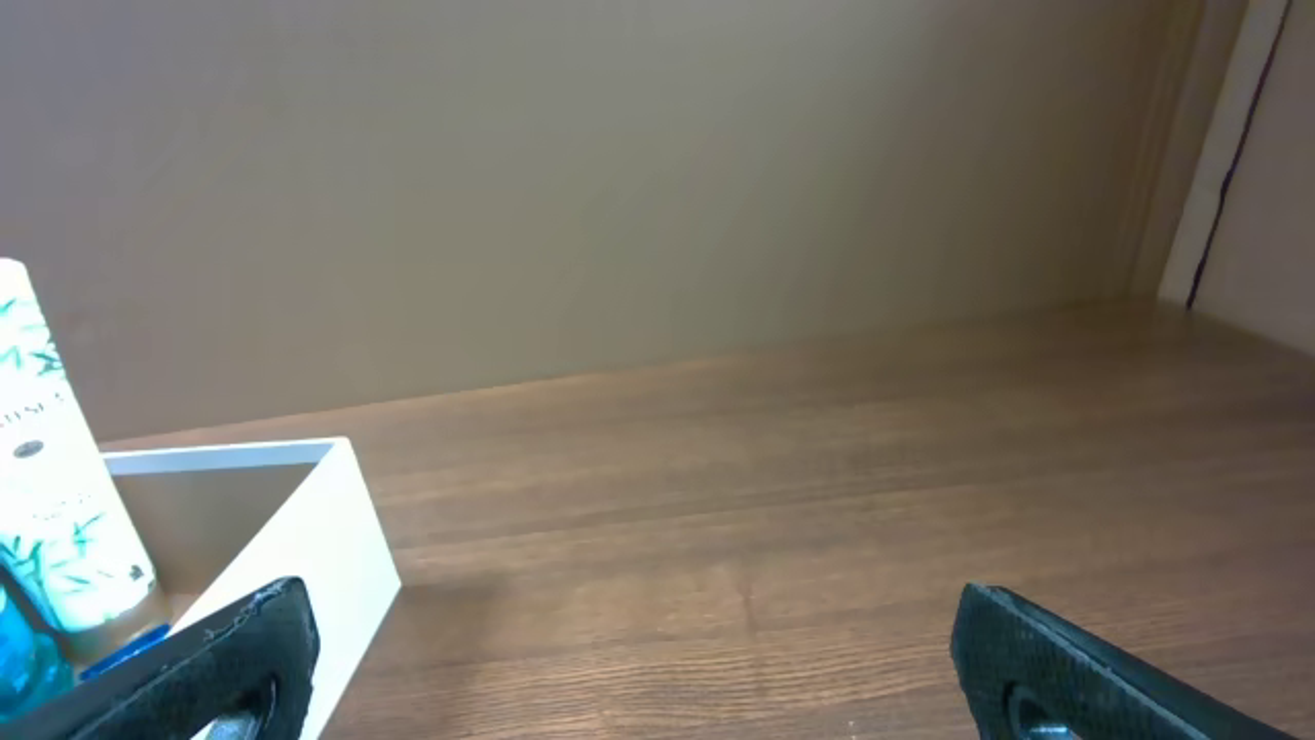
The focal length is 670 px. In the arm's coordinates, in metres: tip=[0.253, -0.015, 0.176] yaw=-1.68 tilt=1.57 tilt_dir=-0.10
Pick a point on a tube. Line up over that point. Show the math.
Tube: at (58, 484)
Going straight down, the gripper lands: below the image
Error right in the image ≈ -0.305 m
Error up in the image ≈ 0.197 m
Image right, in the arm's axes = (cos(yaw), sin(yaw)) = (cos(-1.68), sin(-1.68)) = (-0.109, -0.994)
Image up, in the arm's axes = (-sin(yaw), cos(yaw)) = (0.994, -0.109)
Move = error right × image right + error up × image up = -0.305 × (-0.109, -0.994) + 0.197 × (0.994, -0.109) = (0.229, 0.282) m
Goal = tip + move = (0.253, -0.015) + (0.229, 0.282) = (0.482, 0.267) m
Distance to move = √(0.229² + 0.282²) = 0.363 m
Already lined up (within 0.02 m)? 0.363 ≥ 0.02, so no
